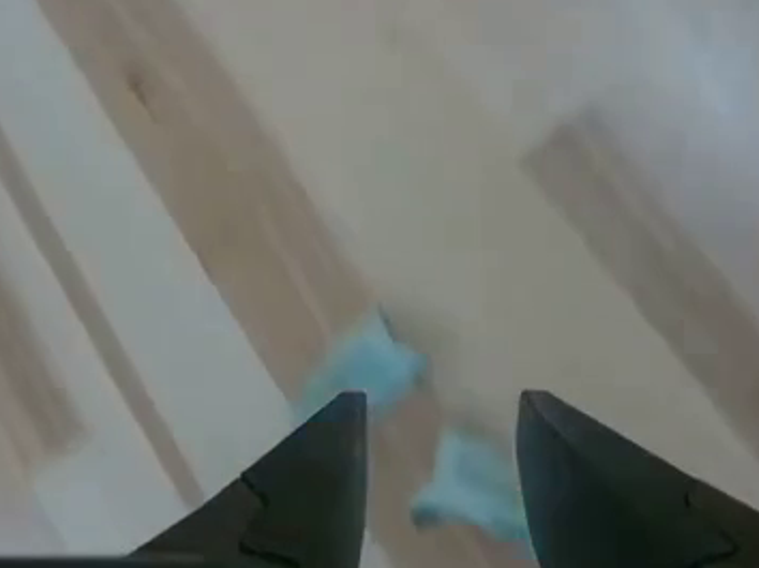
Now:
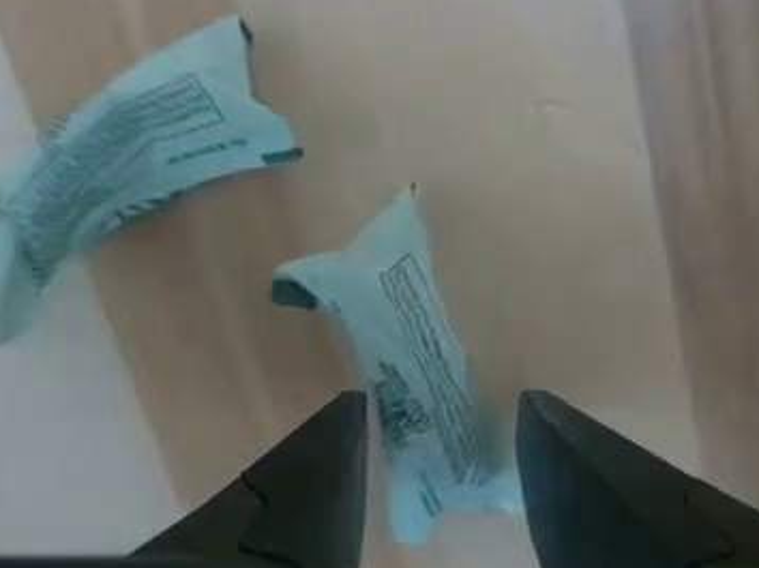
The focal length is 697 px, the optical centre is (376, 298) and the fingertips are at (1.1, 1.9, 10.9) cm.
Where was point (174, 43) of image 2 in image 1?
[352, 332]
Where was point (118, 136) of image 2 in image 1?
[336, 389]
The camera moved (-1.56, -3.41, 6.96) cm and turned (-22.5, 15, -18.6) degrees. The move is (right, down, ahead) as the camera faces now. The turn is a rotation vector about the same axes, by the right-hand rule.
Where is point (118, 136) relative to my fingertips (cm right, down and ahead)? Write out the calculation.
Match in image 1: (336, 389)
Lens distortion: small
Without the rotation = (336, 389) rotated by (22.5, -15, 18.6) degrees = (159, 60)
Disparity in y = 60 - 136 = -76 px
Pixels from centre = 60 - 298 = -238 px
Depth = (focal length × move down - pixels from centre × move ahead) / disparity = (697 × (-3.41) - (-238) × 6.96) / (-76) = (-2376.77 - (-1656.48)) / (-76) = -720.29 / (-76) = 9.5 cm
Right of the camera = (x - centre x) × depth / focal length = (118 - 376) × 9.5 / 697 = -3.5 cm
Down from the camera = (y - centre y) × depth / focal length = (136 - 298) × 9.5 / 697 = -2.2 cm
Offset = (right, down, depth) - fingertips = (-3.5, -2.2, 9.5) - (1.1, 1.9, 10.9) = (-4.6, -4.1, -1.4) cm
Would the fingertips close on that exact spot? no
